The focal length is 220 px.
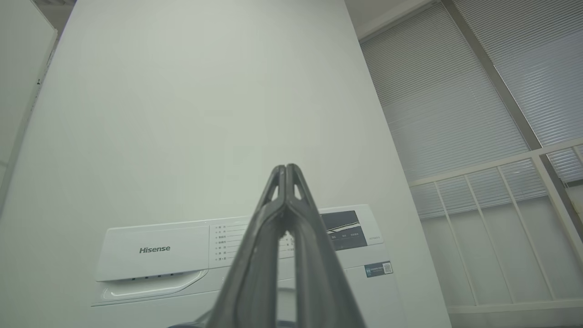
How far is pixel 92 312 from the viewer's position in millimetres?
357

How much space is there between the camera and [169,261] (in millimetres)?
421

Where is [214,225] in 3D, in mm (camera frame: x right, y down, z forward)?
(-159, 141, 473)

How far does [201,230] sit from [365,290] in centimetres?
37.4

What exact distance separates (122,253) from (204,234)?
14.7 cm

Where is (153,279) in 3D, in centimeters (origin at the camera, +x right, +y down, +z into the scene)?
(-24.9, 22.3, 40.2)

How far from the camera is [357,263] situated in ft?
1.648

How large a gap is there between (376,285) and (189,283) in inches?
15.40

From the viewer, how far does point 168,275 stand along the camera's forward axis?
1.346 feet

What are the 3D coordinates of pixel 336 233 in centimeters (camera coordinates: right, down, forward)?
(10.9, 17.6, 52.1)

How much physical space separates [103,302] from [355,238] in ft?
1.654

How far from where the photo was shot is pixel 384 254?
0.525m

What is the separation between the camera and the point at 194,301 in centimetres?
40.1

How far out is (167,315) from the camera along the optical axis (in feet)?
1.256

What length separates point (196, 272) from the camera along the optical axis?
425 mm

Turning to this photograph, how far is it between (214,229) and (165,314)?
164 millimetres

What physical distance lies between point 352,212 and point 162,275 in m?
0.428

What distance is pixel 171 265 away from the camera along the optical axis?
418mm
